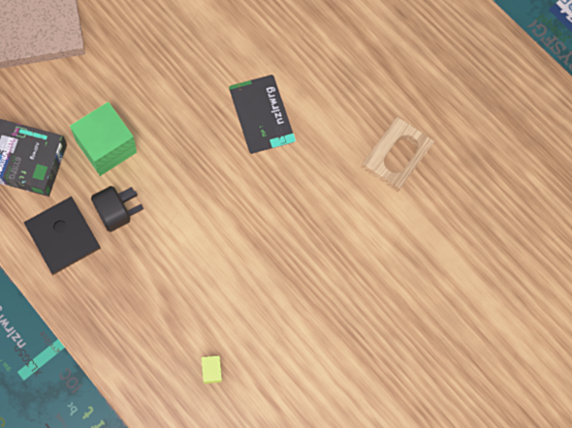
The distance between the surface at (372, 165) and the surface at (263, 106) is 14.0 centimeters.
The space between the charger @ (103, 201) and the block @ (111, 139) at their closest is 2.3 centimeters.
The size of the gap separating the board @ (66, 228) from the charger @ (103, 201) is 1.5 centimeters.
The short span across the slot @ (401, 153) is 2.5 centimeters.
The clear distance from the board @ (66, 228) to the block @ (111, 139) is 3.8 centimeters.
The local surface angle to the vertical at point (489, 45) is 90 degrees.
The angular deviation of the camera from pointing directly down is 17 degrees.
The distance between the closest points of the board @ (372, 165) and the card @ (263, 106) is 7.8 centimeters.
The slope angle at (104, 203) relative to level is 0 degrees.
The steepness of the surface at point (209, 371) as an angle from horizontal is 0 degrees.
